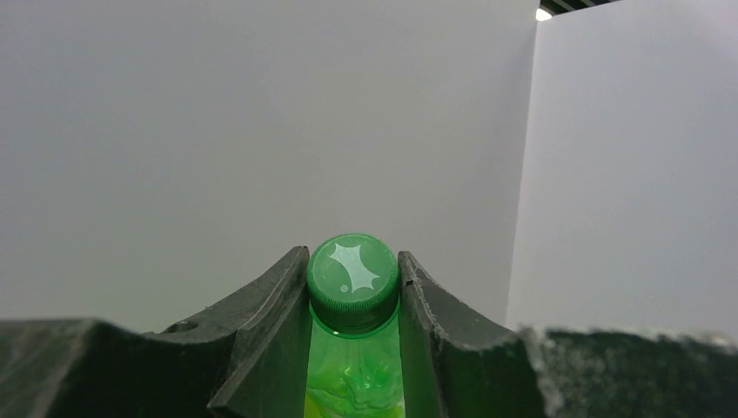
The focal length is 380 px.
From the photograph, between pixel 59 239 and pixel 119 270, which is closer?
pixel 59 239

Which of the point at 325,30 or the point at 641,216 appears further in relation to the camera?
the point at 641,216

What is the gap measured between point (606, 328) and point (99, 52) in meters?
0.780

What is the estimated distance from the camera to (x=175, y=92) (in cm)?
37.5

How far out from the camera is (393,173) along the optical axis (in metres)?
0.552

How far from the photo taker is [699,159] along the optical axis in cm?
52.8

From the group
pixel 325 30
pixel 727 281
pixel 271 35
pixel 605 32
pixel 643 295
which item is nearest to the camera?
pixel 271 35

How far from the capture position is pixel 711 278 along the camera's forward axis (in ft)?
1.696

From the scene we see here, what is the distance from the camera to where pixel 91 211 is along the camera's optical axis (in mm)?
350

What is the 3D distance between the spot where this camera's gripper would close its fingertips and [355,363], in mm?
40

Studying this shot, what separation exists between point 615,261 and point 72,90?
750 mm

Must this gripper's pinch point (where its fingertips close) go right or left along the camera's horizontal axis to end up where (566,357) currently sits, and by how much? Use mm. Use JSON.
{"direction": "right", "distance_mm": 22}

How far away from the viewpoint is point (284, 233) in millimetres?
465

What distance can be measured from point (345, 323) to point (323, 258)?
2.1 cm

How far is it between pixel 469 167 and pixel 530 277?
0.263 meters

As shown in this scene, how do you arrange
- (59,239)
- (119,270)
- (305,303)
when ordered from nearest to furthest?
(305,303) → (59,239) → (119,270)

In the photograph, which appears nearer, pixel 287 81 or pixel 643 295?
pixel 287 81

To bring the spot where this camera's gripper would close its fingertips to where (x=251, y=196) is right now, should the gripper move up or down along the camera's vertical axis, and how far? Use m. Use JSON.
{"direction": "up", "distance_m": 0.037}

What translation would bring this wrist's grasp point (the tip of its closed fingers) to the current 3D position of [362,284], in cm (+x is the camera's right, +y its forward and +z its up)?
(0.4, -3.7, -0.4)

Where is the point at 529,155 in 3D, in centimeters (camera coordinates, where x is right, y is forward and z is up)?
(31.7, 73.2, 11.4)

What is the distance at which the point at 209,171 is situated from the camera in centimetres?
40.5

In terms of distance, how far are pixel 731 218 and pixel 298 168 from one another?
58.0cm

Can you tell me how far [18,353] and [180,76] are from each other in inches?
16.02

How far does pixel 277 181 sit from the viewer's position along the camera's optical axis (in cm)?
45.1

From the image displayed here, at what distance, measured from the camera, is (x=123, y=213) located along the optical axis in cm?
36.5

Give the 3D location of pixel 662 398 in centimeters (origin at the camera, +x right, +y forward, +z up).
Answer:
(2.4, 3.0, -1.5)

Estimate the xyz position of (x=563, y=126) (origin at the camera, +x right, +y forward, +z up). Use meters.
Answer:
(0.356, 0.678, 0.158)
